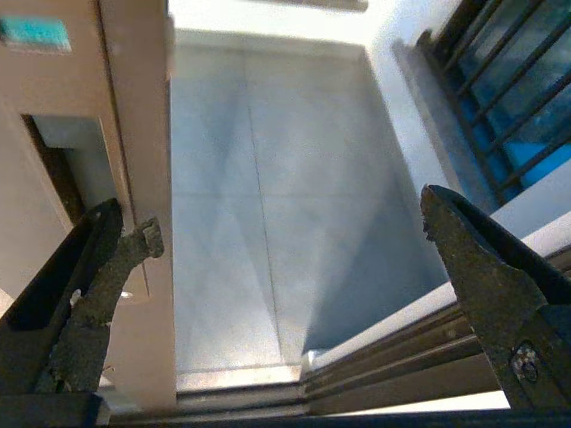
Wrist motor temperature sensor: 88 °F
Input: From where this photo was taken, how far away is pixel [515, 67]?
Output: 112.9 centimetres
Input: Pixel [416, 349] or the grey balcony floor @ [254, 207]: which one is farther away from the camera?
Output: The grey balcony floor @ [254, 207]
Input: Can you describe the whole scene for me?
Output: The camera looks past two dark gripper fingers onto a grey tiled floor beyond a threshold with dark tracks. A tall, pale brownish panel with a recessed slot stands on the left, and dark bars are visible at the upper right. Bright light falls across parts of the scene.
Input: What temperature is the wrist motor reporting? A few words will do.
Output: 88 °F
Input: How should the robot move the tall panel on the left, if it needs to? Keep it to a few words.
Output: Gently, by its recessed slot
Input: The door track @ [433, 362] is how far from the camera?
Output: 59.4 centimetres
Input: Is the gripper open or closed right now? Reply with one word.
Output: Open
